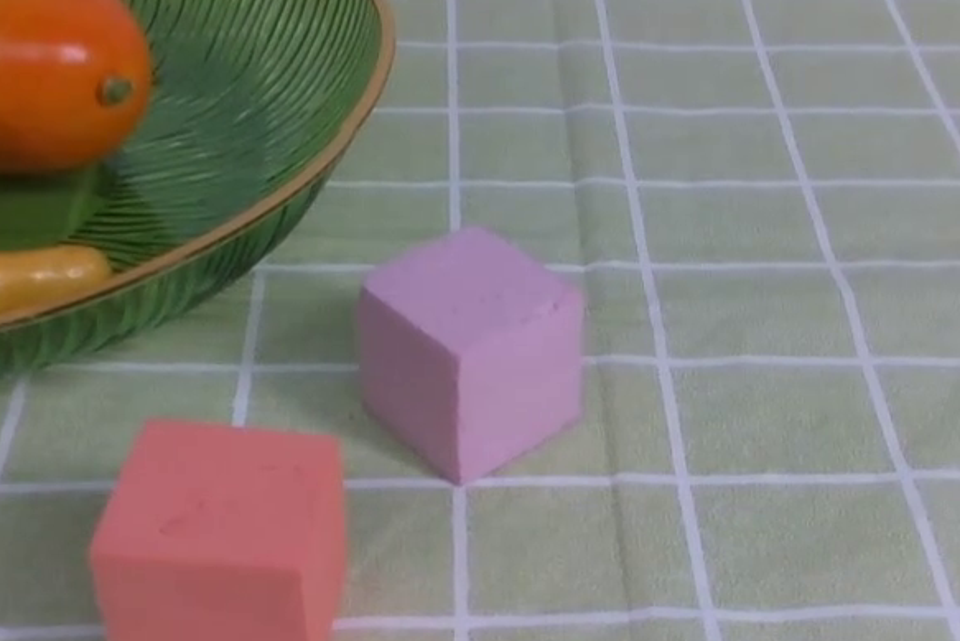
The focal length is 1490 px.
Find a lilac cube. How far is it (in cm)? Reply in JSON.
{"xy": [470, 348], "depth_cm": 30.0}
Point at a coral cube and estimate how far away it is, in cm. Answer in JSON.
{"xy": [219, 556], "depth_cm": 25.3}
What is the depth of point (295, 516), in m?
0.260
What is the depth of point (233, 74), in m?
0.443
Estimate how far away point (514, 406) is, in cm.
32.0
